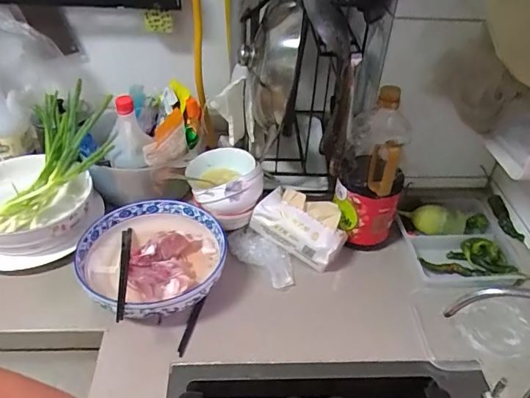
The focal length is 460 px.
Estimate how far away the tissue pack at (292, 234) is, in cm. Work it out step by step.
Endpoints: (258, 202), (335, 257)
True span ≈ 16.6 cm
Span in pixels = √((335 - 258)² + (257 - 202)²) = 95 px
Distance from the camera = focal length × true span / span in pixels = 460 × 16.6 / 95 = 80.4 cm
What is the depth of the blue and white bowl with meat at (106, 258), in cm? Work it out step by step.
Endpoints: (74, 259), (226, 259)
True span ≈ 24.2 cm
Span in pixels = 226 - 74 = 152 px
Distance from the camera = focal length × true span / span in pixels = 460 × 24.2 / 152 = 73.2 cm
